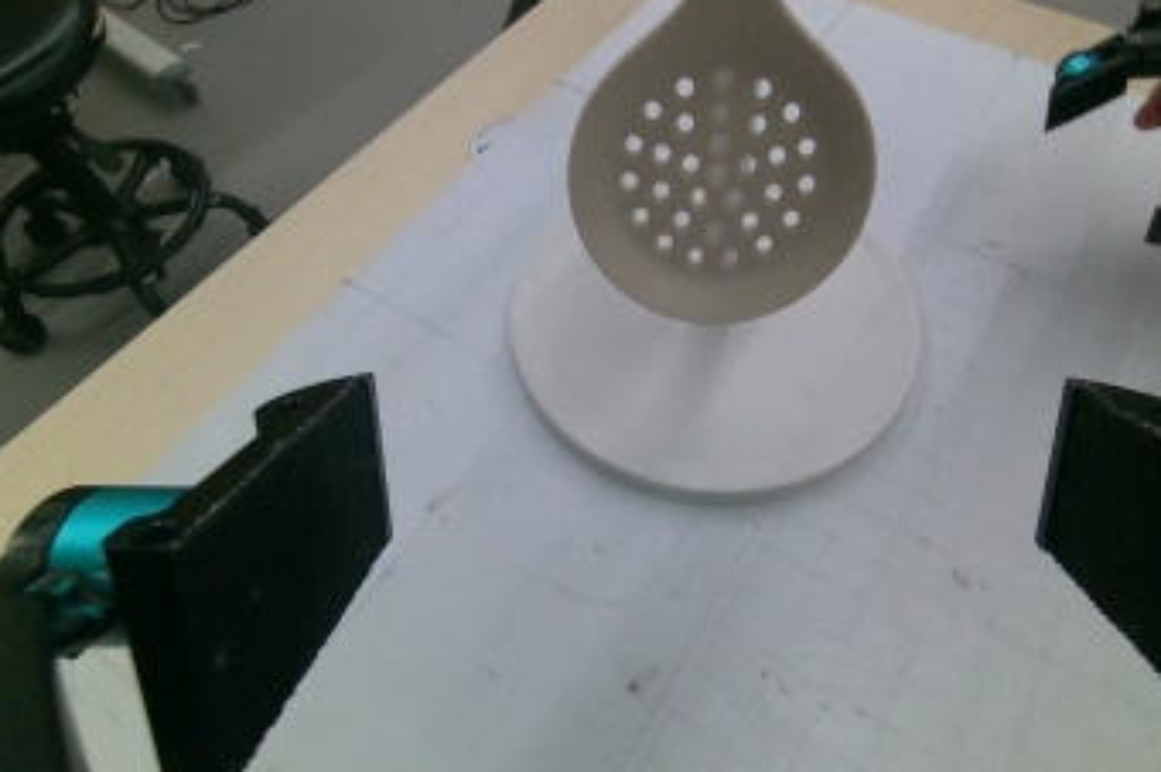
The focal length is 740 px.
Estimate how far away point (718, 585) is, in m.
0.314
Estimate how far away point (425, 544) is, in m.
0.324
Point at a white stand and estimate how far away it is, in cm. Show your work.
Pixel: (722, 415)
Endpoints: (517, 355), (913, 377)
Apparent span = √((913 − 517)² + (377 − 355)²) = 397 px
Physical span ≈ 19.2 cm
Depth = focal length × physical span ÷ apparent span = 740 × 19.2 ÷ 397 = 35.8 cm
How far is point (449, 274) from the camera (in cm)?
41.0
